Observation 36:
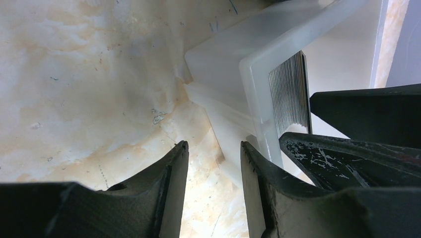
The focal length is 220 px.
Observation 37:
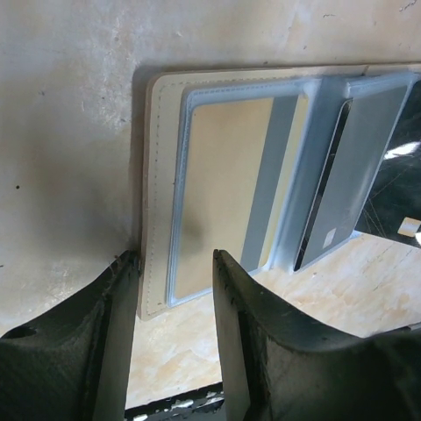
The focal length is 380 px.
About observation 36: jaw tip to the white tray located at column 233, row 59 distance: 6.8cm
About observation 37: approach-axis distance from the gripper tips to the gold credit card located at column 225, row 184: 2.2cm
